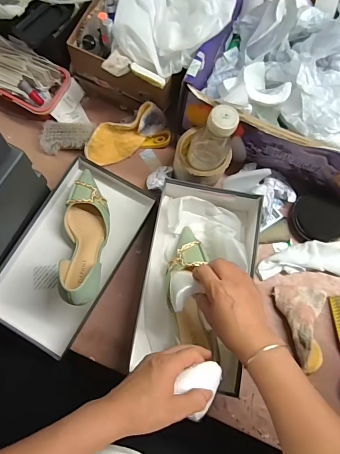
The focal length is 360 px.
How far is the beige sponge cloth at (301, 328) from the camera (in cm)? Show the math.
Edge pixels: (312, 288), (306, 374)
True size ~ 13.9 cm
Apparent size = sqrt((312 - 306)**2 + (374 - 288)**2) = 86 px
Depth = focal length * true size / apparent size = 360 * 13.9 / 86 = 58.2 cm
